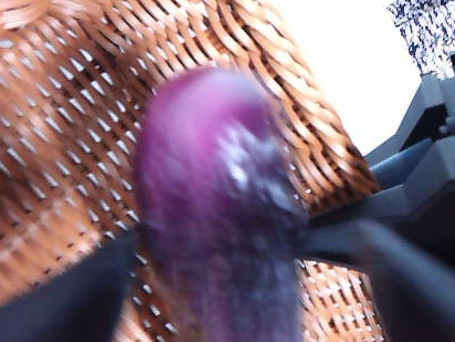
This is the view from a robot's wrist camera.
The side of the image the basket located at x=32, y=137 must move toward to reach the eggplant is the right.
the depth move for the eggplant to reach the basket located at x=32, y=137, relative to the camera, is farther
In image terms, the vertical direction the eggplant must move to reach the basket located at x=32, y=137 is up.
